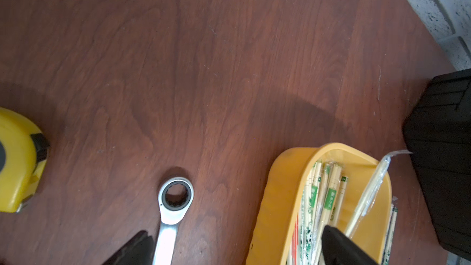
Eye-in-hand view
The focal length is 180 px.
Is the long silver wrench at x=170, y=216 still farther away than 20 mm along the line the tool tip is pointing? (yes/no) Yes
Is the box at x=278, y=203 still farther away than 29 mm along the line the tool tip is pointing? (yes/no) Yes
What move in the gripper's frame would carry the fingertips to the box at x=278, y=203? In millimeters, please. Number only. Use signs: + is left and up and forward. [-37, -53, 66]
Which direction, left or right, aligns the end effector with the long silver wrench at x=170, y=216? left
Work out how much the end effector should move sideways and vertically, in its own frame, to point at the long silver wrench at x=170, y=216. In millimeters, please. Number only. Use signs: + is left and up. [63, -50]
